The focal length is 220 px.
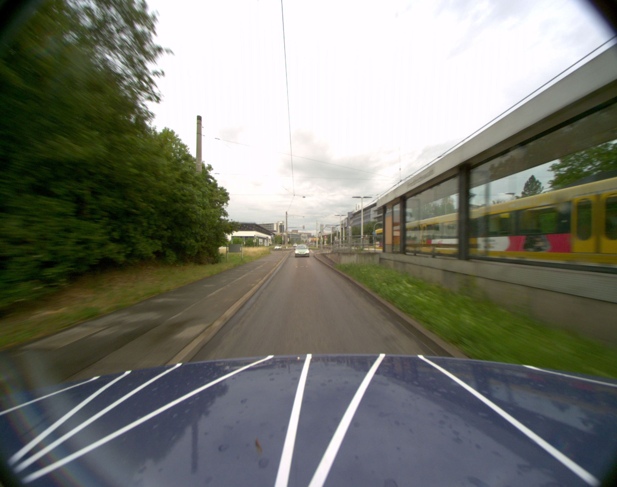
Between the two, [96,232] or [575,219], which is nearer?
[96,232]

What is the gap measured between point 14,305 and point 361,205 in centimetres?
1551

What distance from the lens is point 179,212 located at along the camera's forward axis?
844 centimetres

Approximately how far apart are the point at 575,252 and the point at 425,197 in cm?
542

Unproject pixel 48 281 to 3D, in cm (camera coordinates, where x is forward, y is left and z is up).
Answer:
(411, 495, -68)

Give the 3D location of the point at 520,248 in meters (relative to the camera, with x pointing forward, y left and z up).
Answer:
(9.68, -9.42, -0.11)

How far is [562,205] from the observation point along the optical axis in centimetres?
314

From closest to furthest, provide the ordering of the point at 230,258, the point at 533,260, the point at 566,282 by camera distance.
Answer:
the point at 566,282
the point at 533,260
the point at 230,258

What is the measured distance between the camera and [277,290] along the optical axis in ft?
25.9

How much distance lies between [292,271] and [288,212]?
5701 cm

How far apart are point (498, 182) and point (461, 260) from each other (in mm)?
2732

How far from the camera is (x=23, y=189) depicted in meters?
3.53

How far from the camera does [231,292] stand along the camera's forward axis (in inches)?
274

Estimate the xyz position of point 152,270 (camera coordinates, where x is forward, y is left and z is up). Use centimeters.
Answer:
(934, 675, -105)

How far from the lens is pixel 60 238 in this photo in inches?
175

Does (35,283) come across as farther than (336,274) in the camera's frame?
No

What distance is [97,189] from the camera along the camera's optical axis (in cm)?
520

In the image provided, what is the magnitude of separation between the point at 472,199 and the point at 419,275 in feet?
9.56

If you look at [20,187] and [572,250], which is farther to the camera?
[572,250]

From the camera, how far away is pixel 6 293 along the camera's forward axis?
373cm

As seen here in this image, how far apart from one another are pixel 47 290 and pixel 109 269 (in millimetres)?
2836

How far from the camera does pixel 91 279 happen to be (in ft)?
21.2

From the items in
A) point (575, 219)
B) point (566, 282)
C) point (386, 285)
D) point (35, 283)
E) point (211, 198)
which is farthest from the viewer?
point (211, 198)
